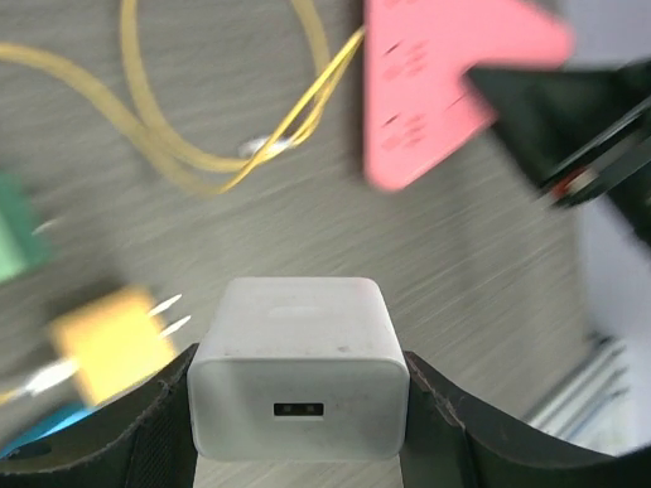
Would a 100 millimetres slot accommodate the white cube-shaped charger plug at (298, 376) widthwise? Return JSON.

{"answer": true}

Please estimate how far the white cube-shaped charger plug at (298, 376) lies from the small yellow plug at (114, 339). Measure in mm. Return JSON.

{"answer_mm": 143}

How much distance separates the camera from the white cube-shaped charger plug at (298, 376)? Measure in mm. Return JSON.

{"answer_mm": 114}

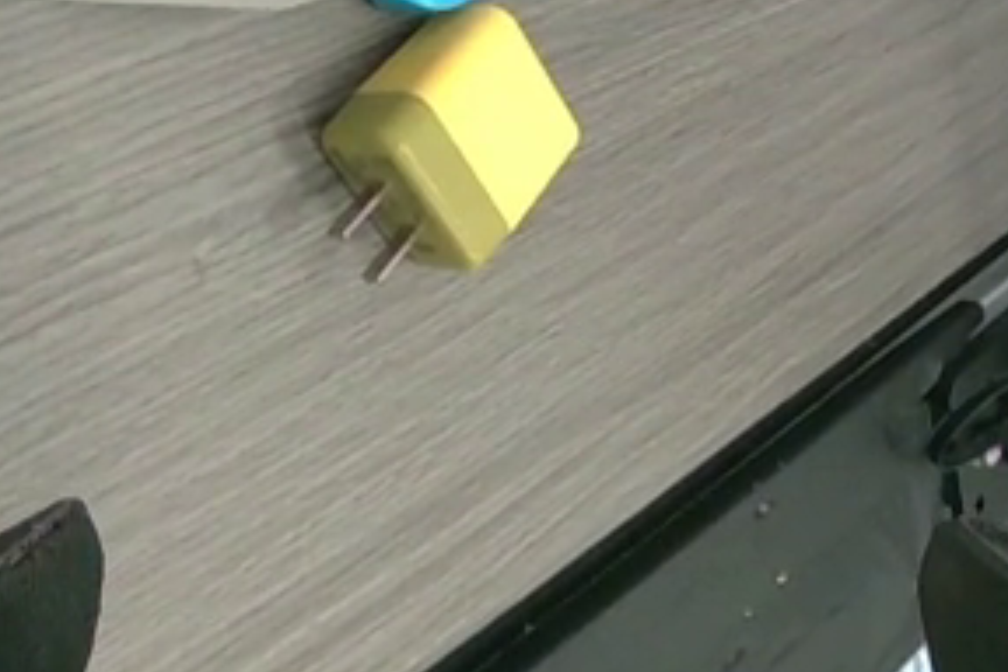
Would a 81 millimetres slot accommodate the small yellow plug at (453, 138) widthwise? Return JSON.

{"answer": true}

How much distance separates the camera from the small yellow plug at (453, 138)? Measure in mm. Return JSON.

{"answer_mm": 287}

